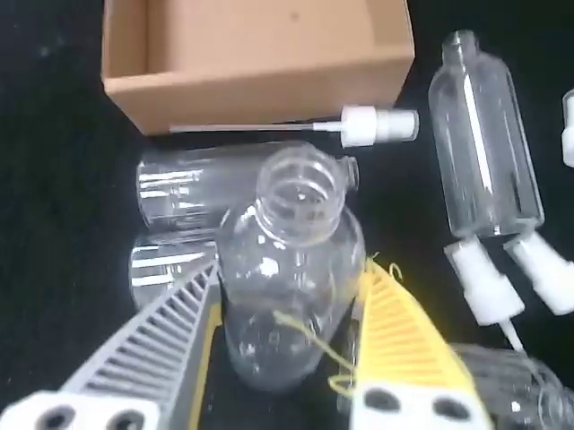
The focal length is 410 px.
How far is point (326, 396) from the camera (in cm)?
20.7
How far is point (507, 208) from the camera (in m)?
0.19
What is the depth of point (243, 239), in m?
0.10
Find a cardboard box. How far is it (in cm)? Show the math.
Position in the image: (261, 90)
Endpoints: (102, 67), (410, 67)
Apparent size = 410 - 102 = 308 px
True size ≈ 14.7 cm
Distance from the camera = focal length * true size / apparent size = 410 * 14.7 / 308 = 19.6 cm
